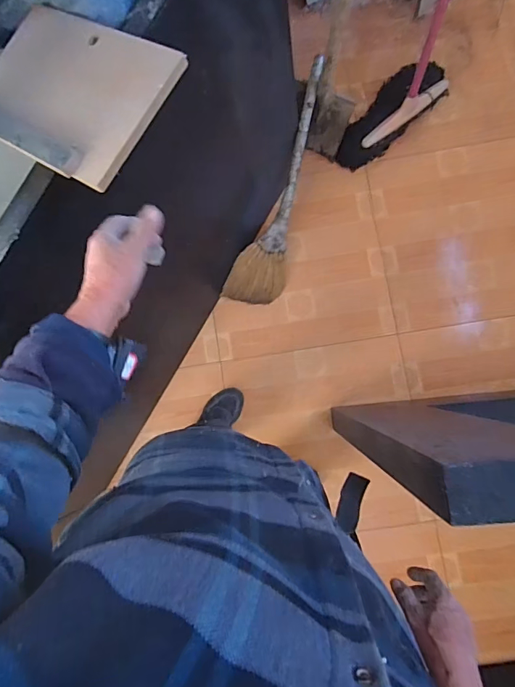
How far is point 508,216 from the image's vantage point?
1.504 meters

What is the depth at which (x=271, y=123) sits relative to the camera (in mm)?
1143

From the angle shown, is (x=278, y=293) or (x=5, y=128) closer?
(x=5, y=128)

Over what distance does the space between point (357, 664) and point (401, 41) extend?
77.77 inches

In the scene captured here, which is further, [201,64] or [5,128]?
[201,64]

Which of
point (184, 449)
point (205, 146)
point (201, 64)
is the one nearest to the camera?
point (184, 449)

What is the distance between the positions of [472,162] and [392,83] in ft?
1.271

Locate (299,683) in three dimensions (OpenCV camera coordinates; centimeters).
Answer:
(1.9, 15.3, 20.1)

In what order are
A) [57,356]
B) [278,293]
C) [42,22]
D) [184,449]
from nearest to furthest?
1. [57,356]
2. [184,449]
3. [42,22]
4. [278,293]

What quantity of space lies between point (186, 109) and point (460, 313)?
1.134 metres

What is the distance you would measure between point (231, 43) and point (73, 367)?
29.72 inches

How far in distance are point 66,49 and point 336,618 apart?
75.8 centimetres

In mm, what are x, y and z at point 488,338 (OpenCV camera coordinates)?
(782, -22, 1505)

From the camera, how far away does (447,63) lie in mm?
1504

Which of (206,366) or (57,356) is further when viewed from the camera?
(206,366)

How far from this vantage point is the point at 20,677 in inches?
5.71

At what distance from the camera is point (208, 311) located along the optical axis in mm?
1448

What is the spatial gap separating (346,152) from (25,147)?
3.754 ft

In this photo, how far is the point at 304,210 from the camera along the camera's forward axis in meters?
1.482

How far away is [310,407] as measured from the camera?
148.6 cm

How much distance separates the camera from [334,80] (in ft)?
5.079

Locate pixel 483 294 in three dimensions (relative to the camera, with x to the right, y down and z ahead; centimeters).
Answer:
(78.2, -17.3, 153.0)

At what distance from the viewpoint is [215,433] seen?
24.57 inches
